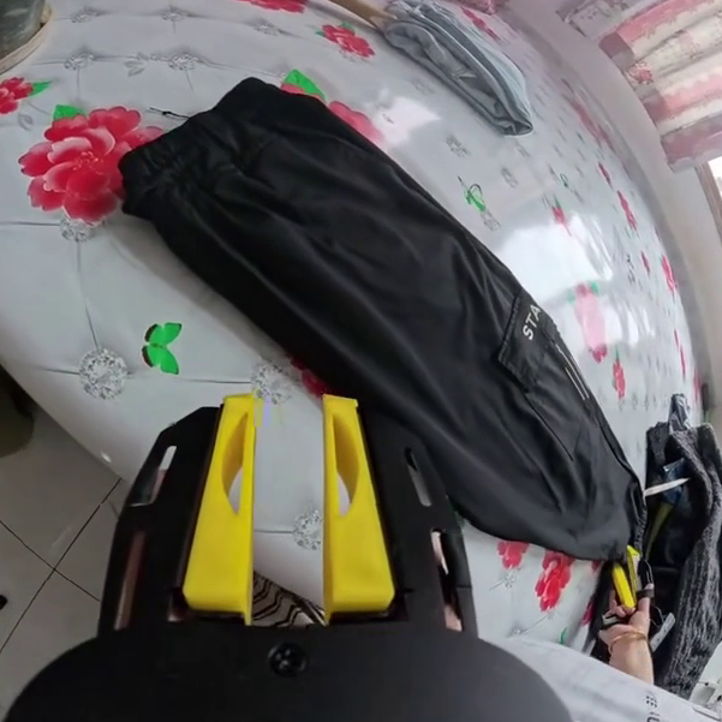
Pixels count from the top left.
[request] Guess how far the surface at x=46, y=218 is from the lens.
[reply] Maybe 16.0 centimeters.
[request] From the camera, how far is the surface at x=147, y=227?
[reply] I'd say 20.1 centimeters.
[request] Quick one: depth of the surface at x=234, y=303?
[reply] Looks like 21.9 centimeters.
